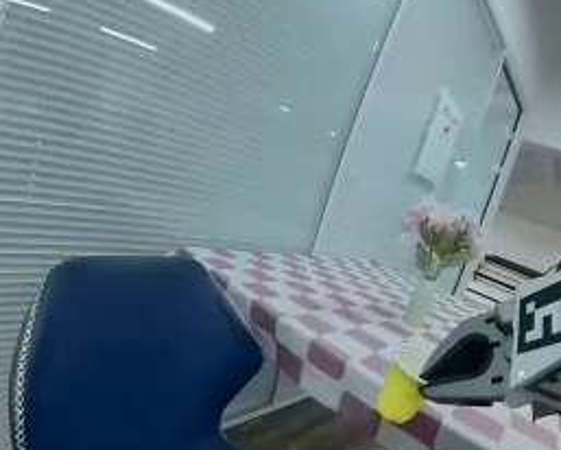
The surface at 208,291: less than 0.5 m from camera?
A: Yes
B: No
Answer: B
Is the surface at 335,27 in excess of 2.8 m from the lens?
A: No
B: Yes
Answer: A
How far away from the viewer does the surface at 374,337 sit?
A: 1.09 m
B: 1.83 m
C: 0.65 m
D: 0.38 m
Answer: C
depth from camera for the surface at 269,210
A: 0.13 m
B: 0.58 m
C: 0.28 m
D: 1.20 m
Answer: D
